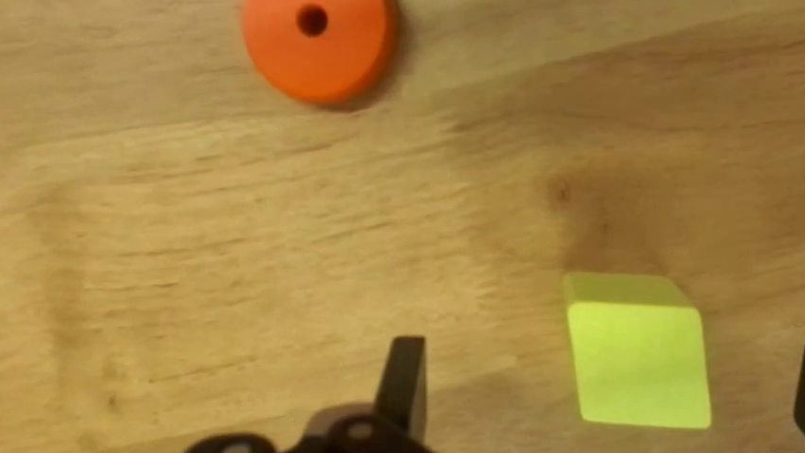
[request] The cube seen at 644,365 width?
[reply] 2.8 centimetres
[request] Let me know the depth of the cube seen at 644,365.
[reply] 15.2 centimetres
